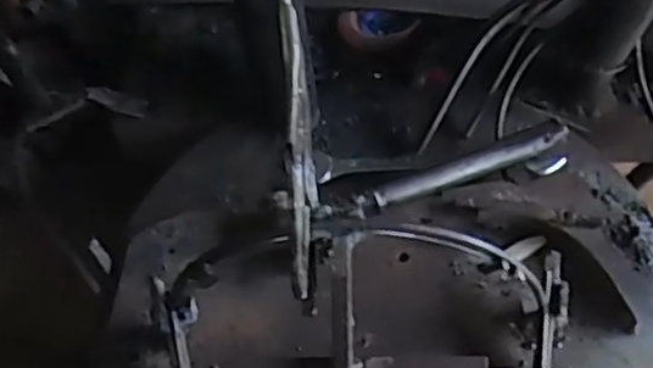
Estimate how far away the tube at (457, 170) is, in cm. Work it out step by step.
Edges: (313, 220), (566, 125)
True size ≈ 20.4 cm
Size in pixels = √((566 - 313)² + (220 - 125)²) = 270 px
Focal length ≈ 770 px
Depth = focal length · true size / size in pixels = 770 · 20.4 / 270 = 58.2 cm
